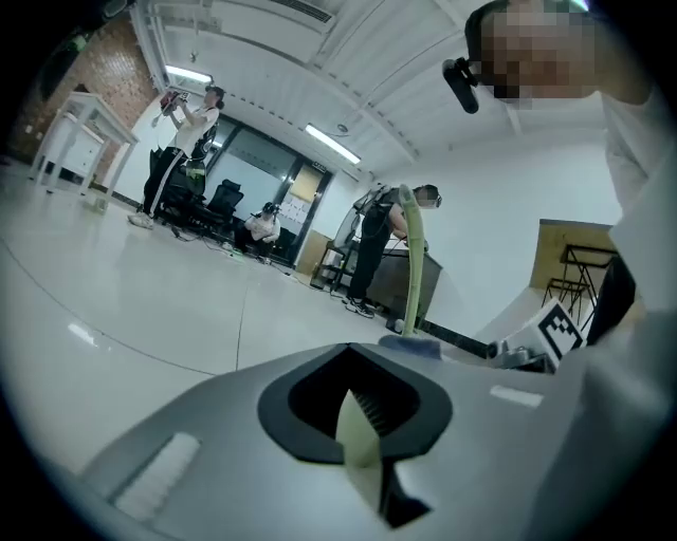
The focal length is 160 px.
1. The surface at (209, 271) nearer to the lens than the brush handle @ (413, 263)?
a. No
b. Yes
a
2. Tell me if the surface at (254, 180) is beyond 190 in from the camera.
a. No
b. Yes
a
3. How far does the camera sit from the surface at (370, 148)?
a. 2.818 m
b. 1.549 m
a
